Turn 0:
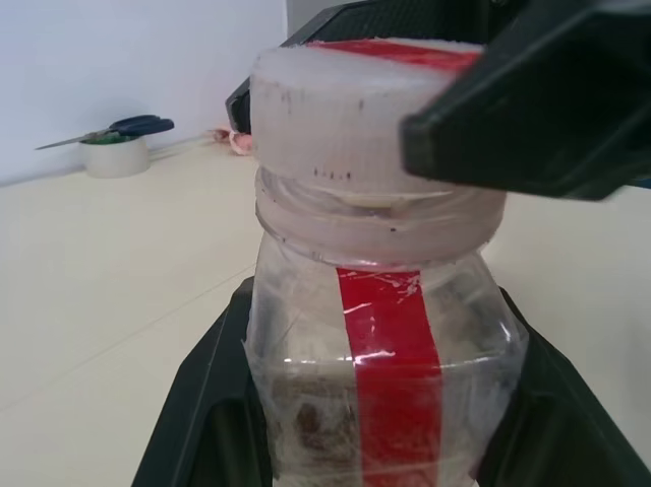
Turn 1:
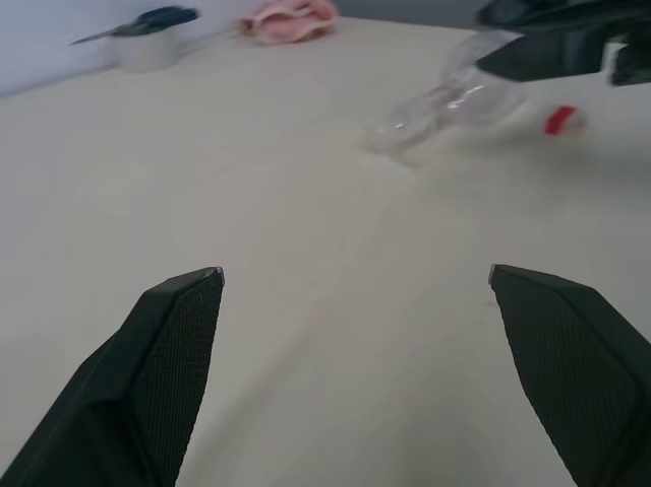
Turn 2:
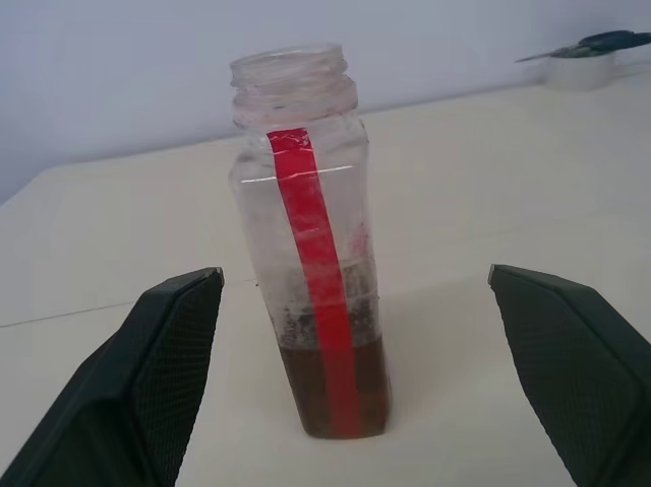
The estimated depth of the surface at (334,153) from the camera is 12.7 centimeters.
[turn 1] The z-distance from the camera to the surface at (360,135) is 34.7 centimeters.
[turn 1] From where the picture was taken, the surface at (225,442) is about 15.5 centimeters away.
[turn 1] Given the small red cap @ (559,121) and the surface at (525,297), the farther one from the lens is the small red cap @ (559,121).
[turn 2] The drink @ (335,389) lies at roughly 16.8 centimeters from the camera.
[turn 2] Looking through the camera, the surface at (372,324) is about 15.9 centimeters away.
